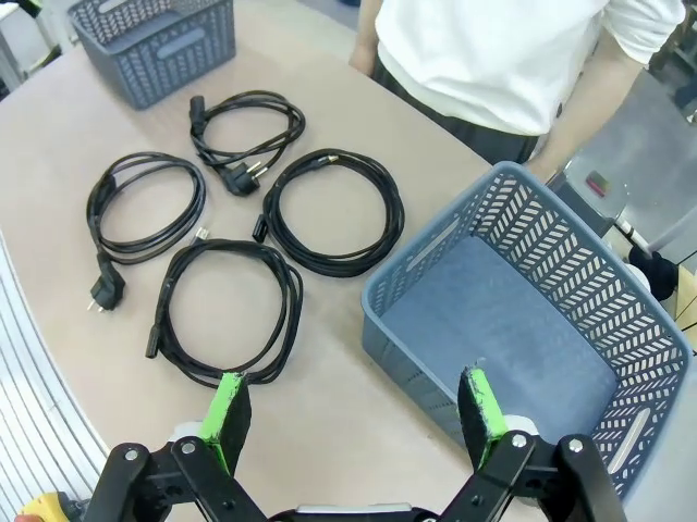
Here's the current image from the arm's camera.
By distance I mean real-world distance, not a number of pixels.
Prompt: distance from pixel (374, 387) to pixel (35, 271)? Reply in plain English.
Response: It's about 0.458 meters.

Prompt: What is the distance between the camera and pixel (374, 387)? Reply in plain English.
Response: About 0.388 meters from the camera.

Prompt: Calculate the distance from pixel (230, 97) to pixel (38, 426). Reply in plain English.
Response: Approximately 0.601 meters.

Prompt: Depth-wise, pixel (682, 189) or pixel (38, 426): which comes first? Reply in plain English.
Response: That would be pixel (38, 426).

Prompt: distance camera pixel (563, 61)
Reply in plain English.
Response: About 0.414 meters from the camera.

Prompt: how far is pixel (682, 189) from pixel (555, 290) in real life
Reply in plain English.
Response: Roughly 2.422 meters.

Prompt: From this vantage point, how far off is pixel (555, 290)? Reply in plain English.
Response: Roughly 0.416 meters.

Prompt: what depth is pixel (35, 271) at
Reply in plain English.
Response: I'd estimate 0.407 meters.

